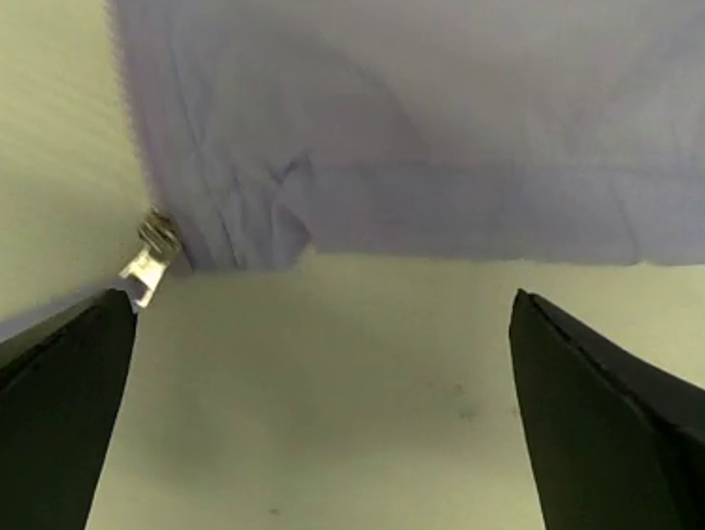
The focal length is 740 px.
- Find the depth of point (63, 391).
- 11.3 centimetres
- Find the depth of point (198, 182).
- 18.3 centimetres
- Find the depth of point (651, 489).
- 8.1 centimetres
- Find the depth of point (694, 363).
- 20.8 centimetres
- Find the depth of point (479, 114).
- 17.6 centimetres
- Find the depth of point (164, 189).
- 18.4 centimetres
